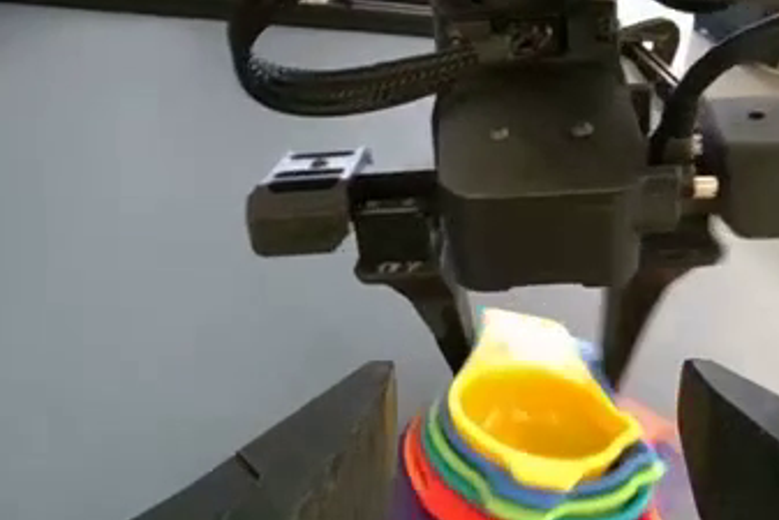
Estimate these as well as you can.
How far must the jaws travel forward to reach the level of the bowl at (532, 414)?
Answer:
In the pointing direction, the distance still to close between the jaws and the bowl at (532, 414) is 3.8 inches.
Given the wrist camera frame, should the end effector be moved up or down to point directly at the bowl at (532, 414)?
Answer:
In my own camera frame, to point at the bowl at (532, 414) I have to go down.
